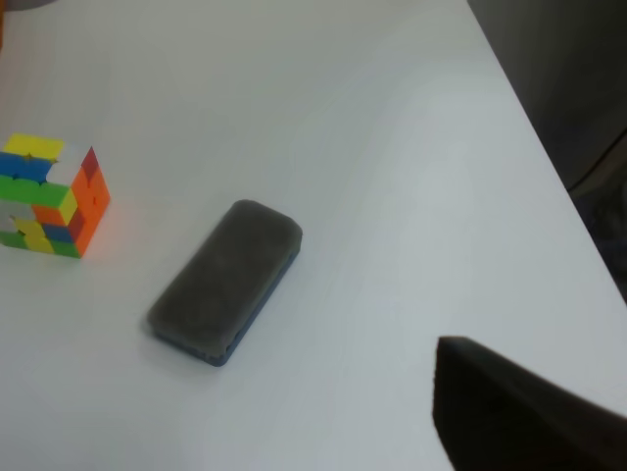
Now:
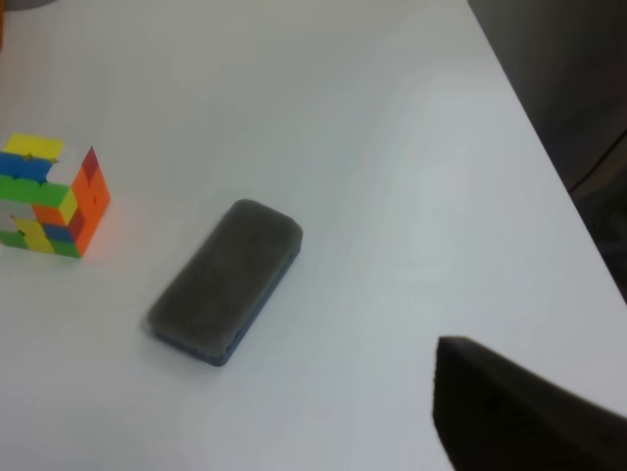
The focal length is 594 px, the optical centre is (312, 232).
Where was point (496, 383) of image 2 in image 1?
on the gripper
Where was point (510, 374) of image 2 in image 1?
on the gripper
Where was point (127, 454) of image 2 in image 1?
out of view
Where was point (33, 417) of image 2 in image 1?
out of view
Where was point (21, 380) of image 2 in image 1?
out of view
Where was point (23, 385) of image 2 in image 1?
out of view
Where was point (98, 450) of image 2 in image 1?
out of view
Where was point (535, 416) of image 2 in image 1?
on the gripper
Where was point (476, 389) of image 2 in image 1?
on the gripper
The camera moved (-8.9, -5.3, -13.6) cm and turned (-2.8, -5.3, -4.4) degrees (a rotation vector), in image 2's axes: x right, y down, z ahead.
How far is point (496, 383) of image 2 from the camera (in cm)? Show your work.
Match in image 1: it moves with the camera, so can't triangulate
Depth by eye ≈ 9.7 cm
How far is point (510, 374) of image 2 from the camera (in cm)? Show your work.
Match in image 1: it moves with the camera, so can't triangulate
Depth by eye ≈ 9.9 cm
